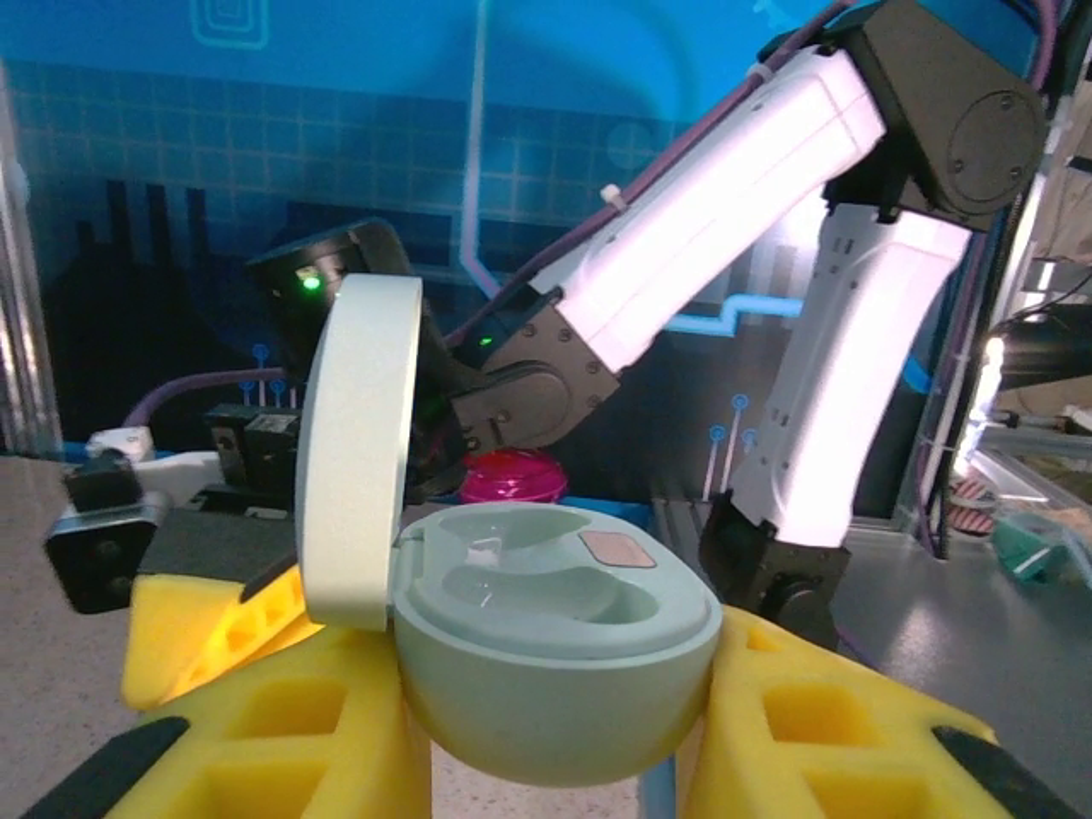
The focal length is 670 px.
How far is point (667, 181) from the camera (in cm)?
31.9
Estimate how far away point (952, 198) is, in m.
0.32
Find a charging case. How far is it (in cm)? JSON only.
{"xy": [555, 635], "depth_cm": 6.5}
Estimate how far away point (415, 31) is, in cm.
63.0
